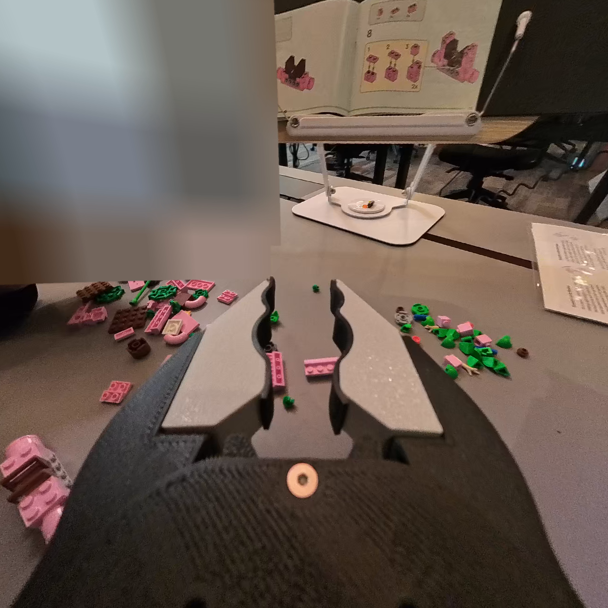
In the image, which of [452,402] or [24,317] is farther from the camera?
[24,317]

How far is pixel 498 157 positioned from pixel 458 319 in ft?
6.28

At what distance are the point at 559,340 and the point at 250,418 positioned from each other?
28.3 cm

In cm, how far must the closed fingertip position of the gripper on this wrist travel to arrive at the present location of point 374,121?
23.8

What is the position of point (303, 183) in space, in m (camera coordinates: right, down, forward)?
(-0.002, -0.272, 0.575)

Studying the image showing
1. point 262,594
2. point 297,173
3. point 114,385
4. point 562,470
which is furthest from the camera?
point 297,173

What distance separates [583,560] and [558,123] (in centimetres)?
189.9

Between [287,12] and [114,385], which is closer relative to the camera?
[114,385]

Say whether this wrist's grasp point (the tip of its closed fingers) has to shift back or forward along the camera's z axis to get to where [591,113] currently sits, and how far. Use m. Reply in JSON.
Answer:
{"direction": "forward", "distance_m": 0.090}

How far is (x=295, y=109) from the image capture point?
305 mm

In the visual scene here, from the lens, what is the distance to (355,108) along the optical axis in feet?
0.95

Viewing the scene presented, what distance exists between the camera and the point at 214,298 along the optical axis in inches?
11.23

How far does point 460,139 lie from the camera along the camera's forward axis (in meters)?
0.28

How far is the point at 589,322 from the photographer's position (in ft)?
0.77

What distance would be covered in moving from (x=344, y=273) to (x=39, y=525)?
11.79 inches

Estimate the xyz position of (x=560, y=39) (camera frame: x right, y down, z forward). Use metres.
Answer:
(0.232, -0.239, 0.231)

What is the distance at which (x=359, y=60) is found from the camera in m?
0.28

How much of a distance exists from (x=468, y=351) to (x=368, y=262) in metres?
0.16

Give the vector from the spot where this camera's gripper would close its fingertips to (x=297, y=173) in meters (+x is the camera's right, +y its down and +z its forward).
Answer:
(-0.017, -0.314, 0.489)

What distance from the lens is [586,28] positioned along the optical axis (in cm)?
22.3

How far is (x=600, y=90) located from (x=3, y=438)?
1.847 ft

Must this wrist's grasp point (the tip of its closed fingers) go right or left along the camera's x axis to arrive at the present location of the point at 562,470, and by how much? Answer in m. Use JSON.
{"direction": "right", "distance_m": 0.153}

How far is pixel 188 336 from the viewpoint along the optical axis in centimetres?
24.1

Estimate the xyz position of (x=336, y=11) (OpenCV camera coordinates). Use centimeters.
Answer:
(3.5, -31.4, 27.3)

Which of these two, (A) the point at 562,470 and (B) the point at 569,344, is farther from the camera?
(B) the point at 569,344

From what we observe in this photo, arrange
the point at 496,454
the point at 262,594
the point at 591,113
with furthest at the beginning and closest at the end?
the point at 591,113, the point at 496,454, the point at 262,594

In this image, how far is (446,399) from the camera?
0.07 m
